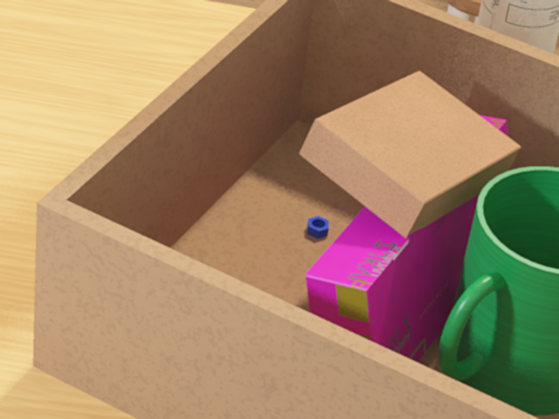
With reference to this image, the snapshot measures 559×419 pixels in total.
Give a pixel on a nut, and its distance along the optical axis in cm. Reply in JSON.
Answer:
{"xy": [319, 223], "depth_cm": 109.4}

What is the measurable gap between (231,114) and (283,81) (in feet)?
0.228

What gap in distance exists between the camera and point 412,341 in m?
0.987

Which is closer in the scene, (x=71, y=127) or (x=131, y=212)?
(x=131, y=212)

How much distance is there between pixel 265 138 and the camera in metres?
1.138

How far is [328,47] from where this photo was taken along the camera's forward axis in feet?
3.716

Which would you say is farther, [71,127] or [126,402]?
[71,127]

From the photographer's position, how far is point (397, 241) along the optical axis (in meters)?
0.954

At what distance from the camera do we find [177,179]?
103.3cm

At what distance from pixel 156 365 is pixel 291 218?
0.665ft

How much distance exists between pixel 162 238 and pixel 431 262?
16.8 centimetres

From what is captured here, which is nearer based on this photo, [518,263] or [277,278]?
[518,263]

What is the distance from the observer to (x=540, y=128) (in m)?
1.084

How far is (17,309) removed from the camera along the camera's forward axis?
39.97 inches

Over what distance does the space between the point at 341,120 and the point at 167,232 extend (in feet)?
0.469

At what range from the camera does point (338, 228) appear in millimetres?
1098

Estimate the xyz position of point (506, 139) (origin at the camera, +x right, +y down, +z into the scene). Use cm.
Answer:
(13.3, -4.1, 102.4)

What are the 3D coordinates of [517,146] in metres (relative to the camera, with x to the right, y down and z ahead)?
(0.139, -0.037, 1.023)
